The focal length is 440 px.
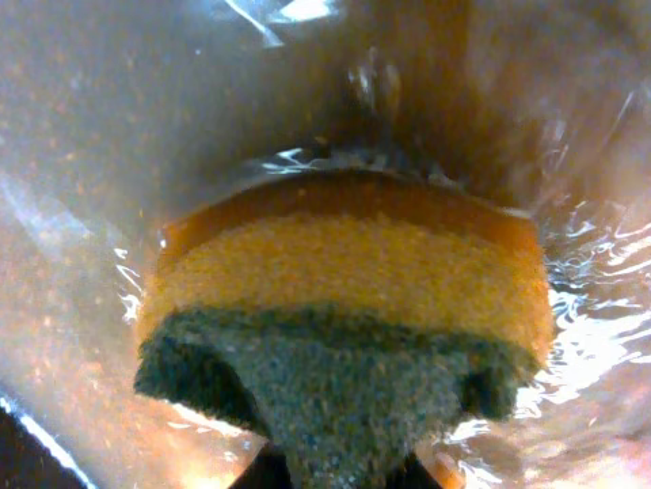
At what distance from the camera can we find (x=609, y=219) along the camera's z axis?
0.068 metres

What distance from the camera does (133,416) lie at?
0.109m

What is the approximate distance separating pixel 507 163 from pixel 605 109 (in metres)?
0.014

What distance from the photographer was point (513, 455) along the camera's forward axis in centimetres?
10.5

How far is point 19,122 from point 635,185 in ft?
0.311

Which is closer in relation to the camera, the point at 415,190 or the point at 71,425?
the point at 415,190

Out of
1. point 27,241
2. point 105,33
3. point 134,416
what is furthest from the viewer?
point 134,416

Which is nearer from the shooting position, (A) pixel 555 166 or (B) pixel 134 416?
(A) pixel 555 166

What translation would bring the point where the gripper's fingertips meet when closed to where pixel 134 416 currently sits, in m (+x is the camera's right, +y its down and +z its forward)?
(-0.049, 0.008, 0.014)

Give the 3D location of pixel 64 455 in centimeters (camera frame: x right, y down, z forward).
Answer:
(-7.0, 5.7, 11.9)

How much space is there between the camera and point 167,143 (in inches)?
2.67

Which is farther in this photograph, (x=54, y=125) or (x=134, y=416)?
(x=134, y=416)

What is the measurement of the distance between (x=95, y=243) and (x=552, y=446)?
108 millimetres

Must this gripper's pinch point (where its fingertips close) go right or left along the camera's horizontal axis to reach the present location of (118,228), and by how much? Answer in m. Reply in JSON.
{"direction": "left", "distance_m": 0.038}

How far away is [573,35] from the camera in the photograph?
5.5 centimetres

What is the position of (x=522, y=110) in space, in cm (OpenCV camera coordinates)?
(2.8, -1.9, 6.0)

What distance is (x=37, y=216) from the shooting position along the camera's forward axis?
78 millimetres

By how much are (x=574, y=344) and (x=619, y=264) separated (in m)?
0.019

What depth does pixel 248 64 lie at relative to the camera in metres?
0.060

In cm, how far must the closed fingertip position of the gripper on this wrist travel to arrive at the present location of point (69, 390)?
6.3

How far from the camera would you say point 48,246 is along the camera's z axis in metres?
0.082

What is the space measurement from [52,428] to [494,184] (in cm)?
12.2

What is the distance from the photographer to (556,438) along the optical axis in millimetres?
99

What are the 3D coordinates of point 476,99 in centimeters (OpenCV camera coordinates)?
(2.1, -2.0, 6.0)

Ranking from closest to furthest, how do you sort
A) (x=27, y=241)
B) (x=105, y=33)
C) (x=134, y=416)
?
(x=105, y=33) < (x=27, y=241) < (x=134, y=416)
